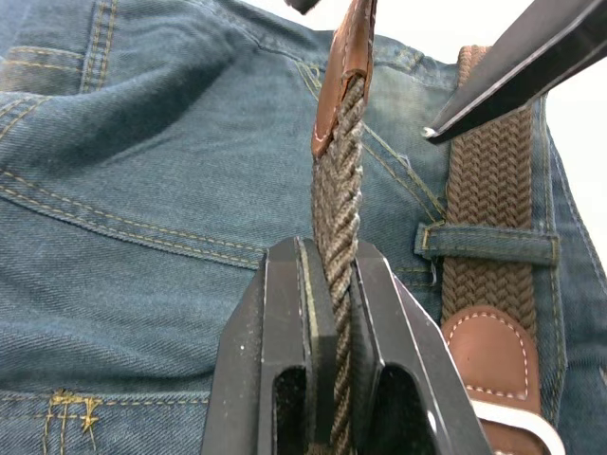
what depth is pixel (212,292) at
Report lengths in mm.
151 millimeters
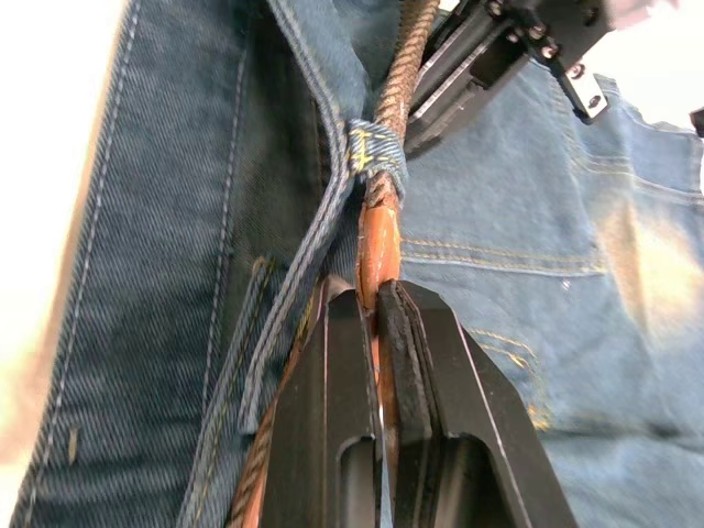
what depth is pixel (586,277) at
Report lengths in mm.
252 millimeters
